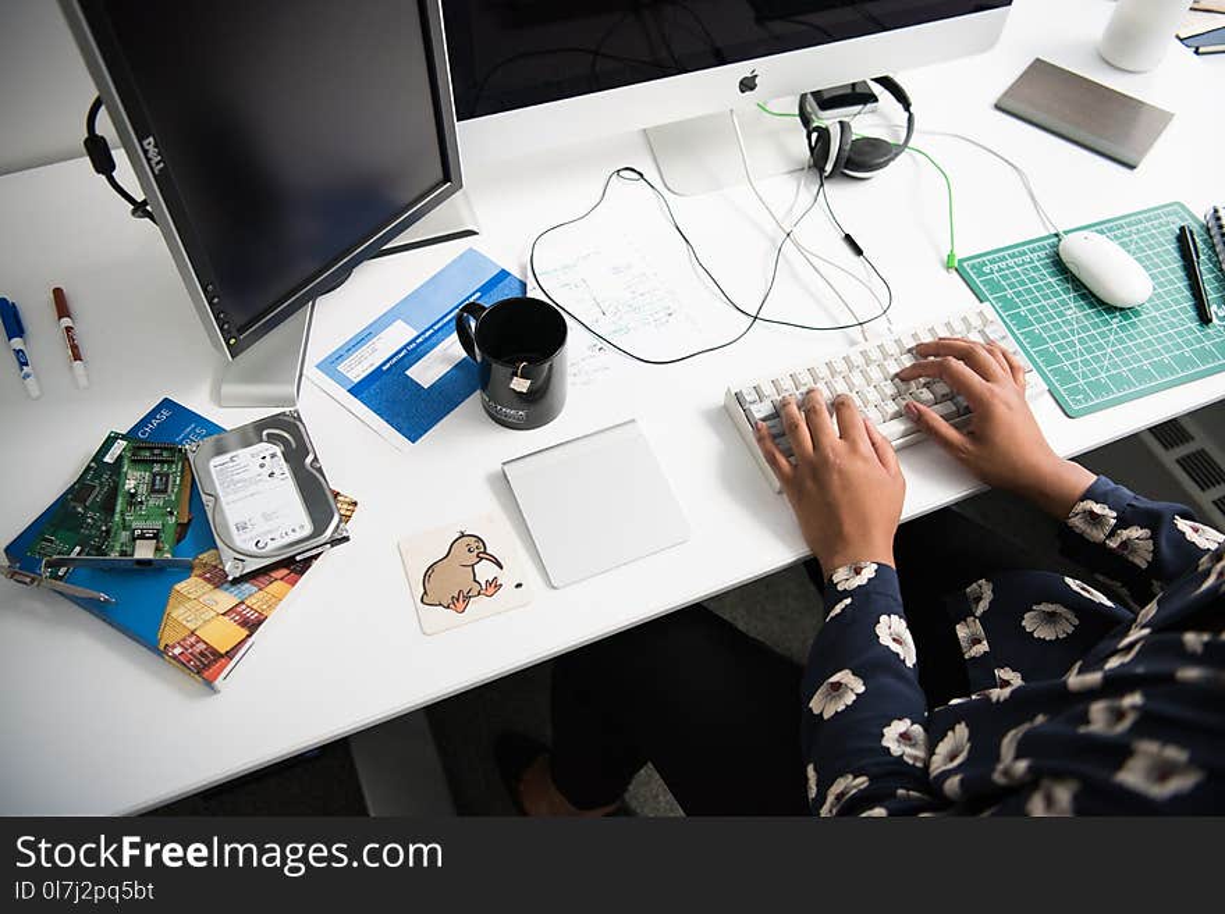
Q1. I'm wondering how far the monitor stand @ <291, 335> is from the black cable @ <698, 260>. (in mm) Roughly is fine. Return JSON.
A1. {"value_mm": 389}

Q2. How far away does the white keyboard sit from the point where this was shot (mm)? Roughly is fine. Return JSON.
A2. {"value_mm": 978}

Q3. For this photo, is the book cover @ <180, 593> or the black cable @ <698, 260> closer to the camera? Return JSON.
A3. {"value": "book cover"}

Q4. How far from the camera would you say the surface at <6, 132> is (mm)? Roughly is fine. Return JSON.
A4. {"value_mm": 1040}

